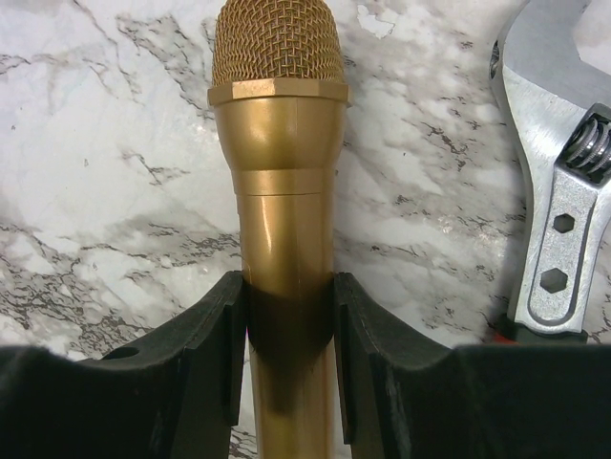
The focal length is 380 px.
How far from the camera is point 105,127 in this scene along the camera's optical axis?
0.173 m

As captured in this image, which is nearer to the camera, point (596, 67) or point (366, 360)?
point (366, 360)

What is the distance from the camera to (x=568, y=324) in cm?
13.3

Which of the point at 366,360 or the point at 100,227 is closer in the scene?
the point at 366,360

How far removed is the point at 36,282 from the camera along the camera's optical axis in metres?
0.192

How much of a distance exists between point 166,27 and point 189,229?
88 mm

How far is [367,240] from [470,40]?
8.5 centimetres

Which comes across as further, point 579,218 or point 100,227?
point 100,227

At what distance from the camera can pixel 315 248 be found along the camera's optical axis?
126 mm

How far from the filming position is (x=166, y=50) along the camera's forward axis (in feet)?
0.532

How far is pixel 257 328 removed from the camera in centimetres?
13.1

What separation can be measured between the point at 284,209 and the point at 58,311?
14.9 centimetres

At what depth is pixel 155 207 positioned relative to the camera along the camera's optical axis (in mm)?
173

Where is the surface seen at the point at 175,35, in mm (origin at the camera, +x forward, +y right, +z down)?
(160, -57, -84)

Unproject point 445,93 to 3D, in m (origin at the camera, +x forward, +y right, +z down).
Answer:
(0.142, 0.052, -0.053)

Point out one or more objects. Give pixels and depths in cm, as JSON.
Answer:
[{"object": "silver wrench", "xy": [558, 191], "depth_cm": 13.0}, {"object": "gold microphone", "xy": [284, 240], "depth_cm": 12.2}]

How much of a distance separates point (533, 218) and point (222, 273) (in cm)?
12.7

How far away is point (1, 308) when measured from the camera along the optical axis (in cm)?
19.9
